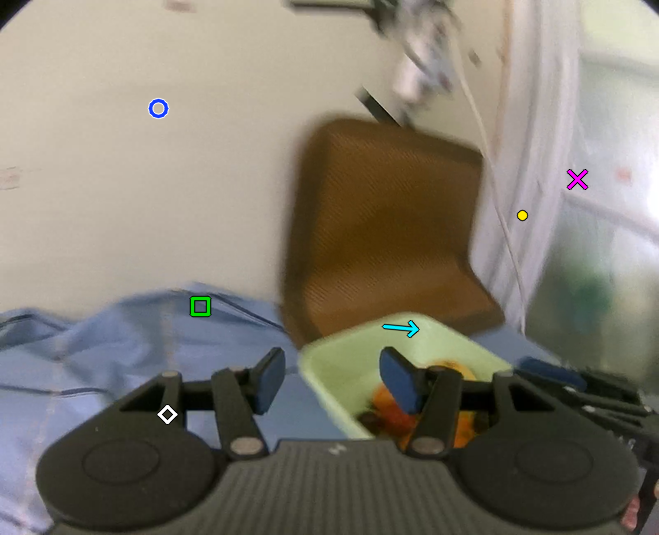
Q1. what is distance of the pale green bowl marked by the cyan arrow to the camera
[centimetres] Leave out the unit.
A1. 34.1

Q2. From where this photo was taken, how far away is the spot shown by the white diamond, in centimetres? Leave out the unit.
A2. 6.5

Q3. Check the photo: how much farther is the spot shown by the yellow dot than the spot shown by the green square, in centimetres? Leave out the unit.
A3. 17.0

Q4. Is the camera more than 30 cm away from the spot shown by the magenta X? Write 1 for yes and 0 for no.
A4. 1

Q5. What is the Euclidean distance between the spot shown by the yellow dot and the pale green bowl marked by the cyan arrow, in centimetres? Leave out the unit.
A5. 37.8

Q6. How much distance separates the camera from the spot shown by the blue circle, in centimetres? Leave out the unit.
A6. 24.1

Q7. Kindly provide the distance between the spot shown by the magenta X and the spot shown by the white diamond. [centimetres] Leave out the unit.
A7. 59.9

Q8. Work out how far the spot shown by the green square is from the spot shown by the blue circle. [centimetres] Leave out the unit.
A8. 23.8

